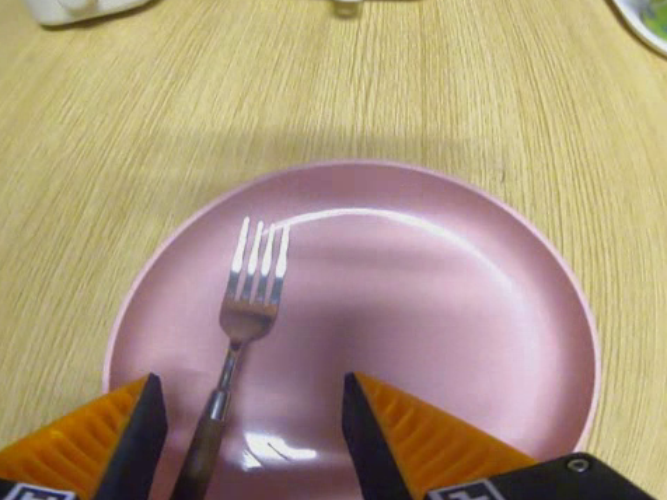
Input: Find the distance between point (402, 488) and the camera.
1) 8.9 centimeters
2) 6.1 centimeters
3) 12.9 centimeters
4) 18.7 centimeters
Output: 1
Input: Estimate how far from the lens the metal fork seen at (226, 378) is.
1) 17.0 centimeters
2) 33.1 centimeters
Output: 1
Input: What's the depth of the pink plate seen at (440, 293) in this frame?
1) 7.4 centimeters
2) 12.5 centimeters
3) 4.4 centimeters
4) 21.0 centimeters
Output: 4
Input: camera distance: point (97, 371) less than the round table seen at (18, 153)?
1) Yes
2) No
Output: 1
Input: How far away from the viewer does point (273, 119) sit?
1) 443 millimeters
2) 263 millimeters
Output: 2
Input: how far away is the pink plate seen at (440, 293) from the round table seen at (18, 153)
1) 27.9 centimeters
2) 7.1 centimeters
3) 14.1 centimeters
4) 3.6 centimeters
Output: 1
